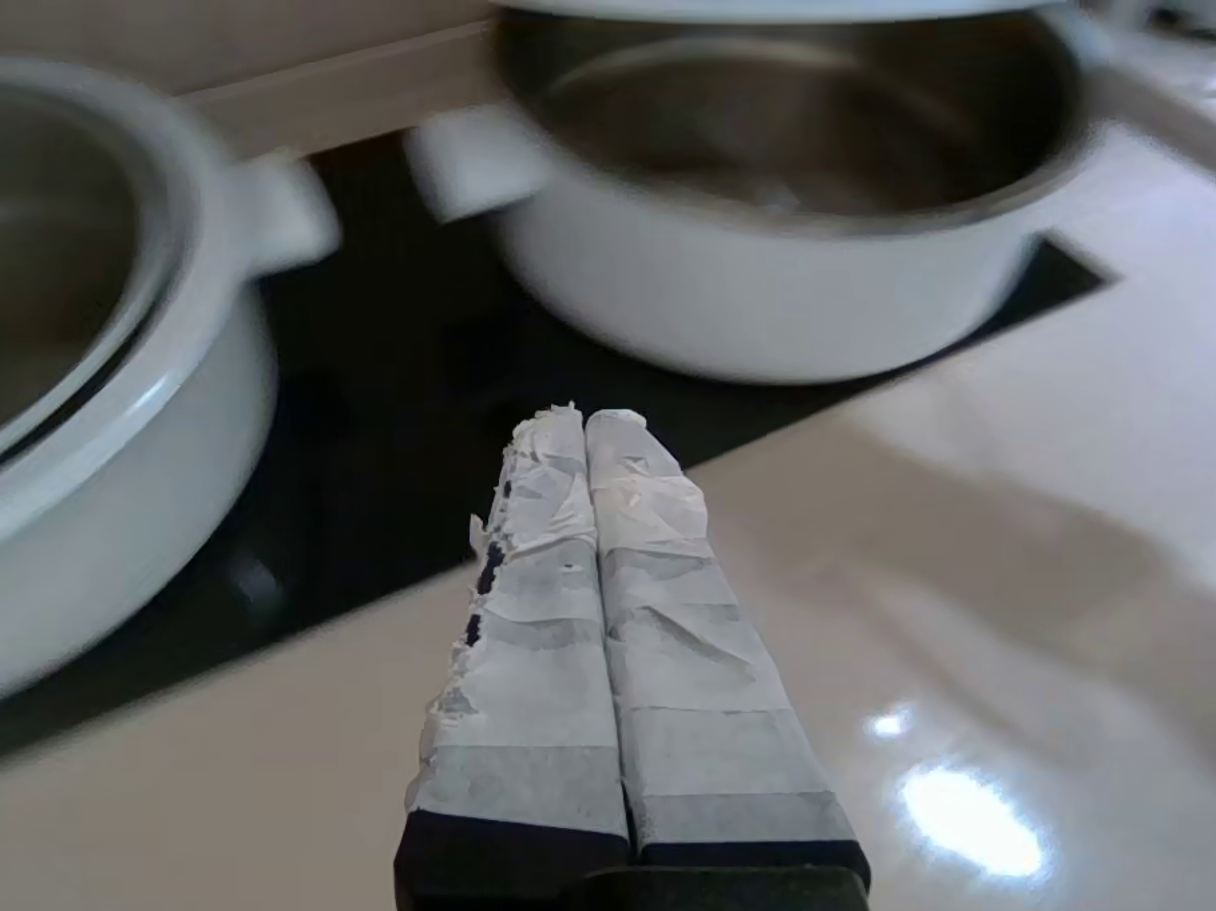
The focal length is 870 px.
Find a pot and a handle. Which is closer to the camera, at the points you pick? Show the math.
Pot: pixel (773, 185), depth: about 57.0 cm
Handle: pixel (476, 155), depth: about 44.1 cm
Depths: 44.1 < 57.0
Answer: handle
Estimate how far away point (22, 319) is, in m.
0.47
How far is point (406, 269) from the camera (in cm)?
53.4
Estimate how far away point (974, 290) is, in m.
0.45
